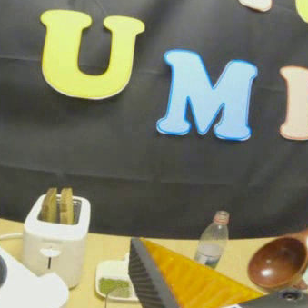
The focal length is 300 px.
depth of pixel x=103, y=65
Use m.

Approx. 0.931 m.

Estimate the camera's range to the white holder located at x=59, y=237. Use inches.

Approx. 21.9 in.

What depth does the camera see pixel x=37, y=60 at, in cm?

Approx. 86.7 cm.

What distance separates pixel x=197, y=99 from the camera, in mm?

Approx. 1002 mm.

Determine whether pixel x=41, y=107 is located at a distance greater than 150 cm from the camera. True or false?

False.

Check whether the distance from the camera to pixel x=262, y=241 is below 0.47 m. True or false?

False.

